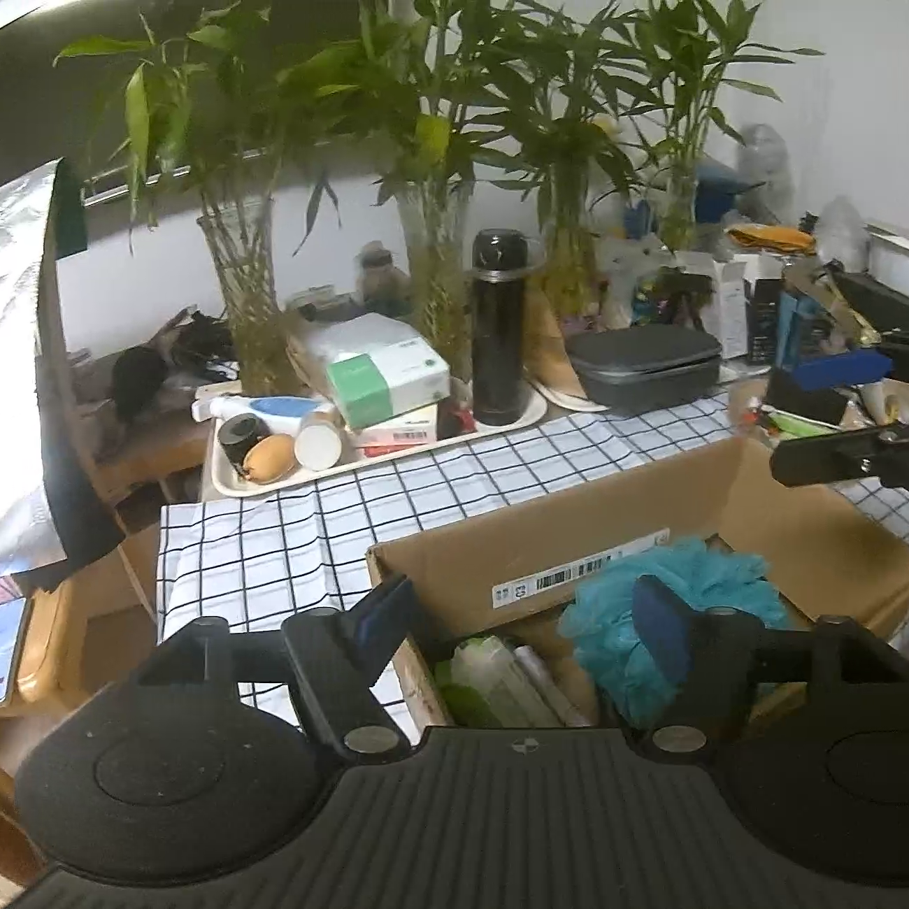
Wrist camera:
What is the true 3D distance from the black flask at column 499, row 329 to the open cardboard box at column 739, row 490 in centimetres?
35.0
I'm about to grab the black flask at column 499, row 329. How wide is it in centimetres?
5.9
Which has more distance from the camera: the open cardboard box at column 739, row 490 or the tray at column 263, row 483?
tray
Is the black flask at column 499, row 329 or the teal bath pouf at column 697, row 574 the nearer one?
teal bath pouf
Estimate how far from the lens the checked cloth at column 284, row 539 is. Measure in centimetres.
47.9
